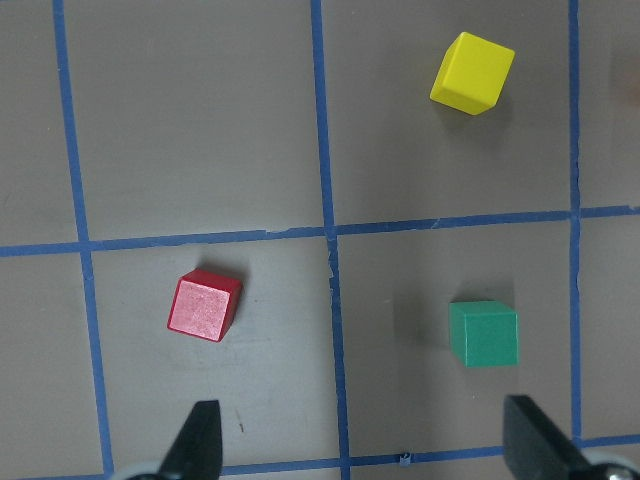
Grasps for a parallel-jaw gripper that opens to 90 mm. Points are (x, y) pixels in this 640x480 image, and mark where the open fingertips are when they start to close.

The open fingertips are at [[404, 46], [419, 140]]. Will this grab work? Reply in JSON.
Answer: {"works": false, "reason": "misses"}

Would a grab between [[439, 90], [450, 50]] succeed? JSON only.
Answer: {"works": false, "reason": "too_narrow"}

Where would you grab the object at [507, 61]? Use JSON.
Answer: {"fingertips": [[430, 63], [502, 93]]}

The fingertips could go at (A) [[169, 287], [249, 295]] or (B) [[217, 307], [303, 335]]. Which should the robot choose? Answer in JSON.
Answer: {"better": "A", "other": "finger_hits_object"}

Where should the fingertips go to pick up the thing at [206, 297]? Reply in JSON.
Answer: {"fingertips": [[170, 292], [243, 312]]}

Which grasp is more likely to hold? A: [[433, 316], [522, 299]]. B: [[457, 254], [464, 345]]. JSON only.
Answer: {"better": "A", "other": "finger_hits_object"}

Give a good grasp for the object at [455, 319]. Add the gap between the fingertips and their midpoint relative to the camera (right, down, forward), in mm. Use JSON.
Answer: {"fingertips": [[476, 288], [487, 371]], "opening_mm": 83, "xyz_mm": [152, 88, 446]}

